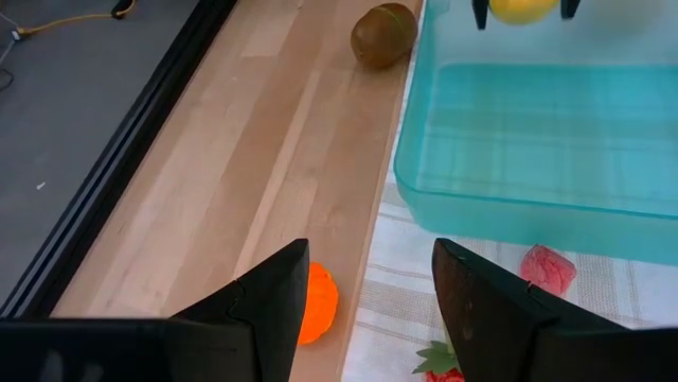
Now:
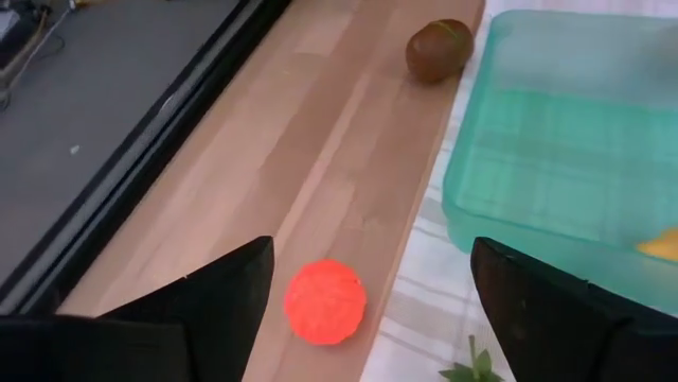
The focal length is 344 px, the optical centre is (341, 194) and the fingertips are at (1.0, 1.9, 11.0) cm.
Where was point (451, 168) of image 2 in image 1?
[401, 149]
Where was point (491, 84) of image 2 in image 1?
[436, 62]
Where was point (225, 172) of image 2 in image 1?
[187, 185]
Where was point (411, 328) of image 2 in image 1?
[387, 314]
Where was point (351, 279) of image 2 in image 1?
[321, 274]
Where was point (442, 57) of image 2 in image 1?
[388, 42]
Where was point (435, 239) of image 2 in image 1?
[401, 222]
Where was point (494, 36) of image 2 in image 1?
[430, 14]
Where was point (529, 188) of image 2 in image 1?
[484, 160]
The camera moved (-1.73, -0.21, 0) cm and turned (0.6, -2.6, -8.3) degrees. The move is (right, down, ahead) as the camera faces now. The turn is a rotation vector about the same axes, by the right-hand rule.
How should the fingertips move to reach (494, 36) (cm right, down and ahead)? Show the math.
In image 1: (430, 14)
Lens distortion: small
With the camera's turn undone = (430, 14) rotated by (-0.6, 2.6, 8.3) degrees = (471, 32)
Parallax in x = 471 - 494 = -23 px
Pixels from centre = 471 - 341 = 130 px
Depth = (focal length · move right - pixels from centre · move ahead) / parallax = (344 · (-1.73) - 130 · 0) / (-23) = (-595.12 - 0) / (-23) = -595.12 / (-23) = 25.9 cm
Right of the camera = (x - centre x) · depth / focal length = (494 - 341) · 25.9 / 344 = 11.5 cm
Down from the camera = (y - centre y) · depth / focal length = (36 - 194) · 25.9 / 344 = -11.9 cm
Offset = (right, down, depth) - fingertips = (11.5, -11.9, 25.9) - (1.0, 1.9, 11.0) = (10.5, -13.8, 14.9) cm
Between the fingers? no
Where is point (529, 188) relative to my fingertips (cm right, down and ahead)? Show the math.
In image 1: (484, 160)
Lens distortion: small
With the camera's turn undone = (484, 160) rotated by (-0.6, 2.6, 8.3) degrees = (506, 186)
Parallax in x = 506 - 529 = -23 px
Pixels from centre = 506 - 341 = 165 px
Depth = (focal length · move right - pixels from centre · move ahead) / parallax = (344 · (-1.73) - 165 · 0) / (-23) = (-595.12 - 0) / (-23) = -595.12 / (-23) = 25.9 cm
Right of the camera = (x - centre x) · depth / focal length = (529 - 341) · 25.9 / 344 = 14.2 cm
Down from the camera = (y - centre y) · depth / focal length = (188 - 194) · 25.9 / 344 = -0.5 cm
Offset = (right, down, depth) - fingertips = (14.2, -0.5, 25.9) - (1.0, 1.9, 11.0) = (13.2, -2.4, 14.9) cm
Between the fingers? no
